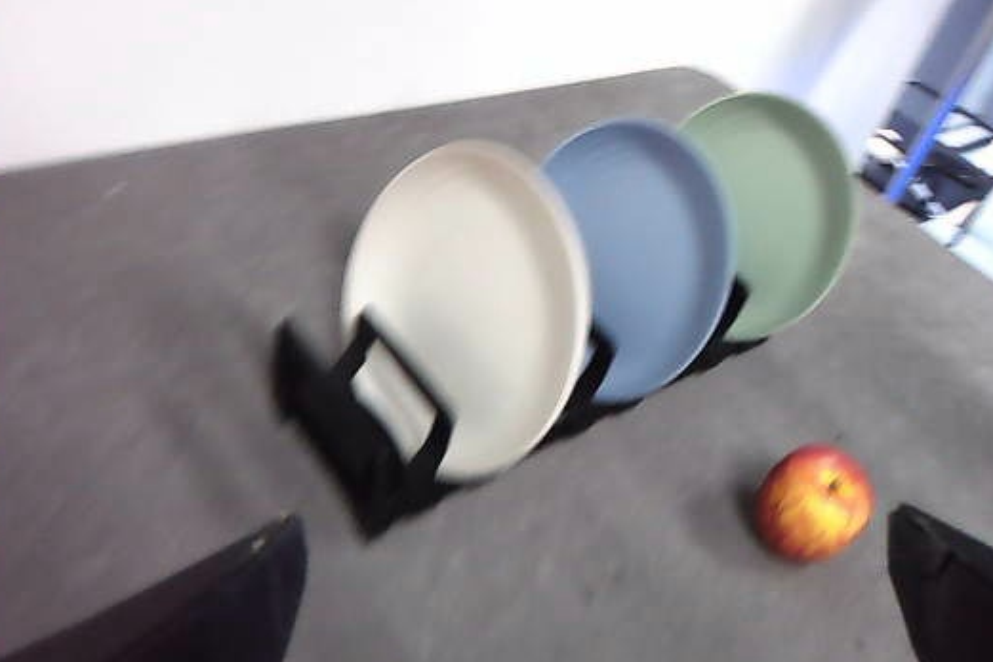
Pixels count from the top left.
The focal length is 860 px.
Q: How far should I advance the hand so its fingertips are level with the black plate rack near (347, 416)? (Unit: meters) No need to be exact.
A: 0.36 m
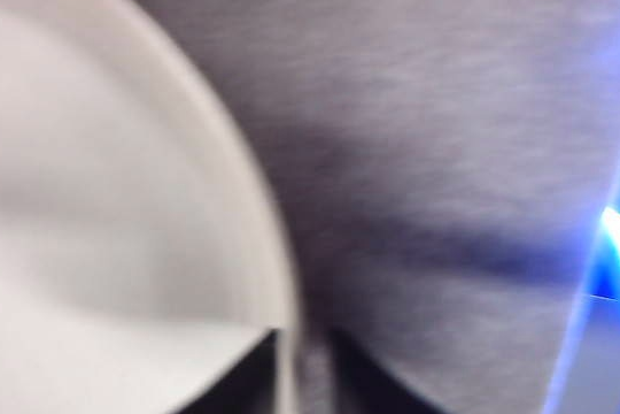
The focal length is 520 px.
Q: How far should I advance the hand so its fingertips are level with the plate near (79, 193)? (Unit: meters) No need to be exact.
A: 0.04 m
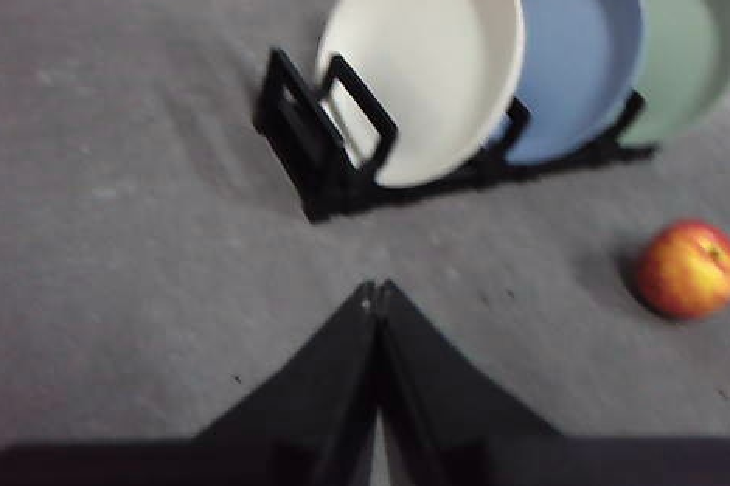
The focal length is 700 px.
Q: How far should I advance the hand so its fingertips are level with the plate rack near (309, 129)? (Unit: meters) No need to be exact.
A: 0.41 m
